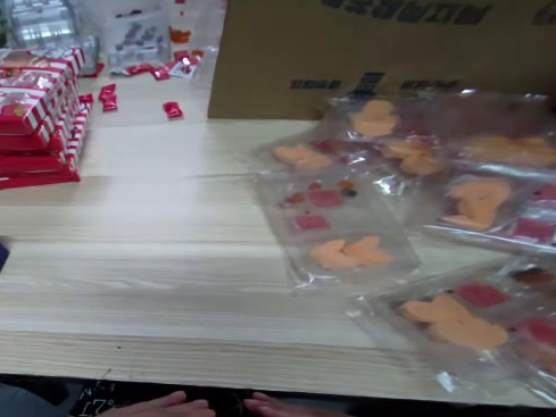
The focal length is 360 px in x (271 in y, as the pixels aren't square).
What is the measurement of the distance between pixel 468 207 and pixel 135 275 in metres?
0.409

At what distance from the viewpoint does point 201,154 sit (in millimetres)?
630

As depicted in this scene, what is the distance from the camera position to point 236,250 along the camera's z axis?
0.472m

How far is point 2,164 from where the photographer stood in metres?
0.428

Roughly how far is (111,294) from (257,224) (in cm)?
23.2

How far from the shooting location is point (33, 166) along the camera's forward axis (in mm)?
444

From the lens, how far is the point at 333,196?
550 mm

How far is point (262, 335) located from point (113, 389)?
0.670ft

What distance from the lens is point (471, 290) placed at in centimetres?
49.2

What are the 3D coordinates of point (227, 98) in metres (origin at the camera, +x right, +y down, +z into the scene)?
(-0.085, -0.225, 0.662)

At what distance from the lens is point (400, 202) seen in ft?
1.898

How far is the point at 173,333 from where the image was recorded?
1.173ft

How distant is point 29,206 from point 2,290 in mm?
186

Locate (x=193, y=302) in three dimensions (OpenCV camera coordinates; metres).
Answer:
(-0.083, 0.135, 0.396)

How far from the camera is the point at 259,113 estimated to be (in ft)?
2.282

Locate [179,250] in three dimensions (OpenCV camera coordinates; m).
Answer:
(-0.113, 0.063, 0.452)
